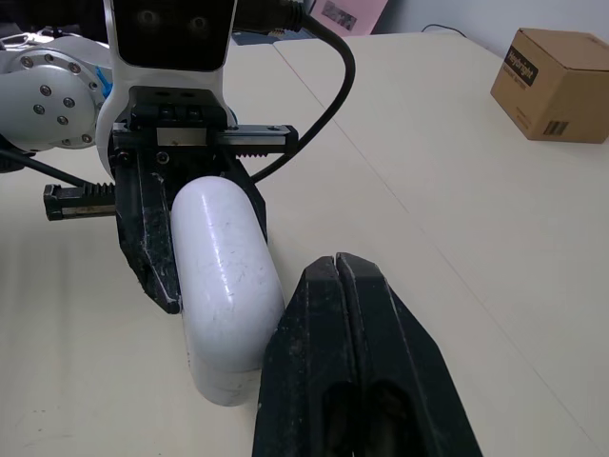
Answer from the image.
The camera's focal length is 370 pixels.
Estimate the distance that separates the case at pixel <228, 295> and the point at <383, 342>. Reply in plain English. -> Approximately 3.2 centimetres.
Of the case at pixel <228, 295> and the point at <520, 328>, which lies nearer to the camera? Reply in plain English. -> The case at pixel <228, 295>, I think.
Which of the point at <528, 78> and the point at <103, 80> is at the greater distance from the camera? Reply in plain English. -> The point at <528, 78>, I'd say.
camera to the point at <383, 342> distance pls
Reply in plain English. -> The point at <383, 342> sits about 6.2 centimetres away.
distance from camera to the point at <166, 245>? Reply in plain English. -> Close to 10.3 centimetres.
Say the depth of the point at <33, 243>. Reply in plain English. -> About 29.3 centimetres from the camera.
What depth does the camera see the point at <547, 420> at? Reply in plain English. -> About 22.7 centimetres from the camera.
Let me check the distance from the point at <33, 243> to the point at <547, 420>. Reply in plain English. -> I get 38.7 centimetres.
